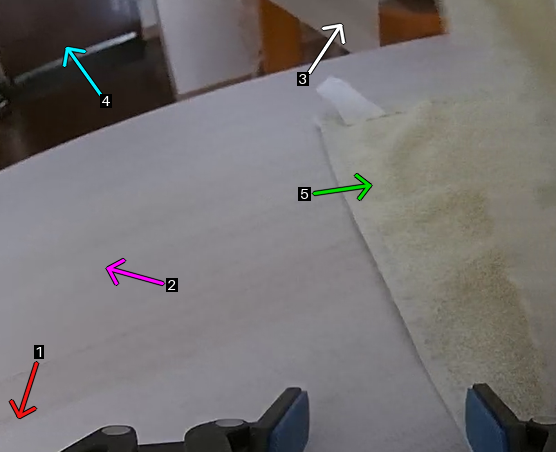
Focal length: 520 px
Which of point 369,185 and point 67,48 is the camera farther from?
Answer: Point 67,48.
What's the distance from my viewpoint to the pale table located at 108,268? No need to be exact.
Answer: 266 millimeters.
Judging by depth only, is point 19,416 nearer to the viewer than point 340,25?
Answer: Yes.
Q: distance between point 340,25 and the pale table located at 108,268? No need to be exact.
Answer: 508 millimeters.
